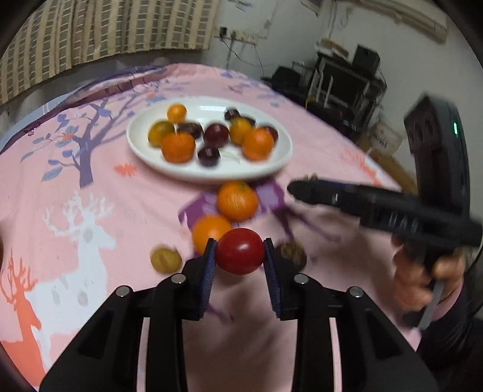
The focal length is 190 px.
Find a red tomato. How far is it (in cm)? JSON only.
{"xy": [240, 249], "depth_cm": 10.6}
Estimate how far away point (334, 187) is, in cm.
12.2
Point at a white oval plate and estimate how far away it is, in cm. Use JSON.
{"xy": [205, 110], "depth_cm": 34.0}
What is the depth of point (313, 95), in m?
1.00
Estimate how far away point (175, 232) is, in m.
0.17
